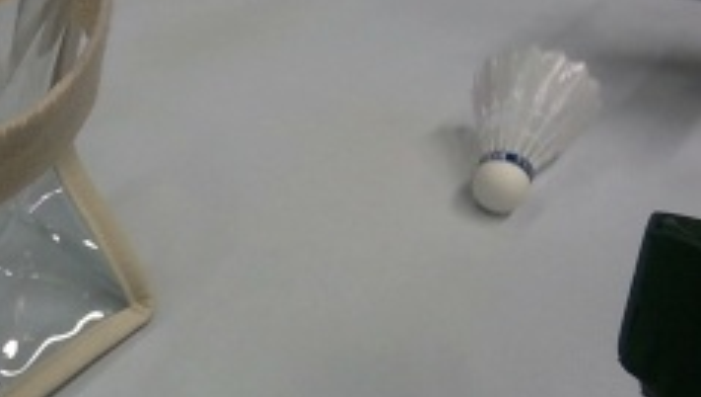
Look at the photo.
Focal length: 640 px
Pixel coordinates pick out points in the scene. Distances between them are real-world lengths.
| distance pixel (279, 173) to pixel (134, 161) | 7.5 cm. |
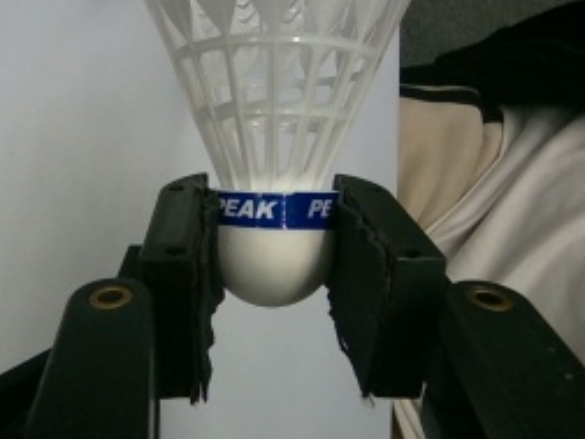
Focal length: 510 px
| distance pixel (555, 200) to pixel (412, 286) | 27.8 cm. |
